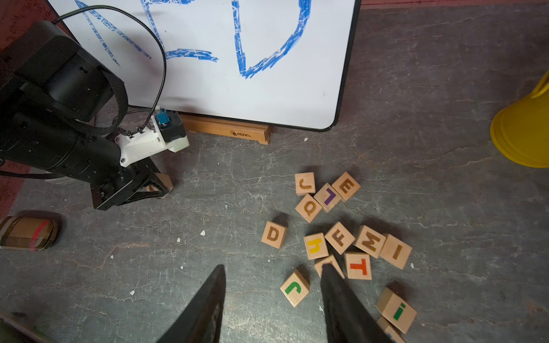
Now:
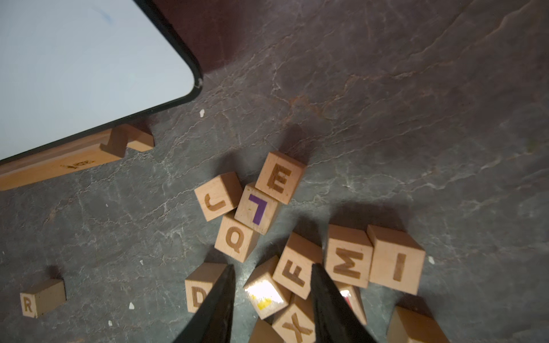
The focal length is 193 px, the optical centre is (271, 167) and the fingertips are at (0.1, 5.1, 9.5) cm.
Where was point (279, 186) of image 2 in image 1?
[345, 189]
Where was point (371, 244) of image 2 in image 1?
[385, 235]
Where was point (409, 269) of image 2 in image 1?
[401, 255]
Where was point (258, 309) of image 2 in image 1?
[309, 252]
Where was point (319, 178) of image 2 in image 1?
[361, 198]
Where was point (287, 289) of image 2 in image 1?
[331, 246]
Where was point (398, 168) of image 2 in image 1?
[406, 209]
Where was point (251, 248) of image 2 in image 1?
[315, 217]
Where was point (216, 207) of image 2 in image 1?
[305, 187]
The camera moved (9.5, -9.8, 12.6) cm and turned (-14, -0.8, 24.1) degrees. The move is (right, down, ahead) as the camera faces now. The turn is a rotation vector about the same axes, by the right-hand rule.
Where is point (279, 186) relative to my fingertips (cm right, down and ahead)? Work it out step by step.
Match in image 1: (345, 189)
Lens distortion: small
Corrected for the turn = (345, 189) rotated by (14, 0.8, -24.1) degrees = (342, 109)
Parallax in y = 109 − 186 = -77 px
Pixels from centre = 109 − 167 = -58 px
Depth = (focal length × move down − pixels from centre × move ahead) / parallax = (193 × (-9.8) − (-58) × 12.6) / (-77) = (-1891.4 − (-730.8)) / (-77) = -1160.6 / (-77) = 15.1 cm
Right of the camera = (x − centre x) × depth / focal length = (279 − 271) × 15.1 / 193 = 0.6 cm
Down from the camera = (y − centre y) × depth / focal length = (186 − 167) × 15.1 / 193 = 1.5 cm
Offset = (right, down, depth) − fingertips = (0.6, 1.5, 15.1) − (0.1, 5.1, 9.5) = (0.5, -3.6, 5.6) cm
If I closed now, would that point be between the fingertips? no
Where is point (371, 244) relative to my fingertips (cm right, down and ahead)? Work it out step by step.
Match in image 1: (385, 235)
Lens distortion: small
Corrected for the turn = (385, 235) rotated by (14, 0.8, -24.1) degrees = (394, 136)
Parallax in y = 136 − 244 = -108 px
Pixels from centre = 136 − 167 = -31 px
Depth = (focal length × move down − pixels from centre × move ahead) / parallax = (193 × (-9.8) − (-31) × 12.6) / (-108) = (-1891.4 − (-390.6)) / (-108) = -1500.8 / (-108) = 13.9 cm
Right of the camera ≈ 7.2 cm
Down from the camera ≈ 5.2 cm
Offset = (right, down, depth) − fingertips = (7.2, 5.2, 13.9) − (0.1, 5.1, 9.5) = (7.1, 0.1, 4.4) cm
If I closed now, would that point be between the fingertips? no
